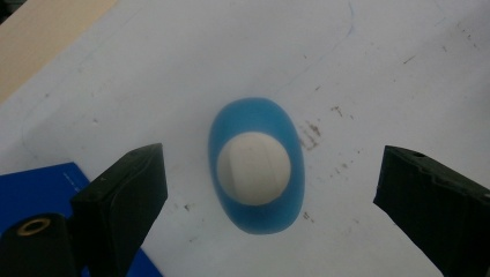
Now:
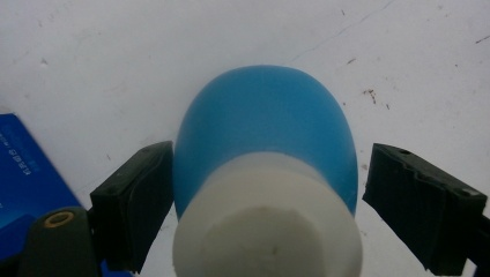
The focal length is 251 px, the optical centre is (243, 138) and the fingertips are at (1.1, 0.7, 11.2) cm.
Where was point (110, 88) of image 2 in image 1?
[143, 133]
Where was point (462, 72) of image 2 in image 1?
[400, 84]
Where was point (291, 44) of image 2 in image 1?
[272, 82]
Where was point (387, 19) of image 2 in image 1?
[337, 56]
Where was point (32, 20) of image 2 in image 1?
[87, 92]
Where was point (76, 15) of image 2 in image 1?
[117, 85]
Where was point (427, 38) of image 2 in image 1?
[368, 65]
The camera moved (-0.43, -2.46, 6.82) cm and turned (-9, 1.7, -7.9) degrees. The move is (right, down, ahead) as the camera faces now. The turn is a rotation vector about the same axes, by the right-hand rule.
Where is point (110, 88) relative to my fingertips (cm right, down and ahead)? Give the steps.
Match in image 1: (143, 133)
Lens distortion: small
With the camera's turn undone = (143, 133) rotated by (9, -1.7, 7.9) degrees = (137, 78)
Parallax in x = 137 - 110 = 27 px
Pixels from centre = 137 - 243 = -106 px
Depth = (focal length · move right - pixels from centre · move ahead) / parallax = (251 · (-0.43) - (-106) · 6.82) / 27 = (-107.93 - (-722.92)) / 27 = 614.99 / 27 = 22.8 cm
Right of the camera = (x - centre x) · depth / focal length = (110 - 243) · 22.8 / 251 = -12.1 cm
Down from the camera = (y - centre y) · depth / focal length = (88 - 138) · 22.8 / 251 = -4.5 cm
From the fingertips = (right, down, depth) - fingertips = (-12.1, -4.5, 22.8) - (1.1, 0.7, 11.2) = (-13.2, -5.2, 11.6) cm
Is that point where the fingertips would close? no
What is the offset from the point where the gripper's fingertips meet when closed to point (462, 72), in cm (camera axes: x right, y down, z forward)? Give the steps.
Match in image 1: (400, 84)
Lens distortion: small
With the camera's turn undone = (400, 84) rotated by (9, -1.7, 7.9) degrees = (405, 65)
Parallax in x = 405 - 462 = -57 px
Pixels from centre = 405 - 243 = 162 px
Depth = (focal length · move right - pixels from centre · move ahead) / parallax = (251 · (-0.43) - 162 · 6.82) / (-57) = (-107.93 - 1104.84) / (-57) = -1212.77 / (-57) = 21.3 cm
Right of the camera ≈ 18.8 cm
Down from the camera ≈ -5.6 cm
From the fingertips = (right, down, depth) - fingertips = (18.8, -5.6, 21.3) - (1.1, 0.7, 11.2) = (17.7, -6.3, 10.1) cm
Is that point where the fingertips would close? no
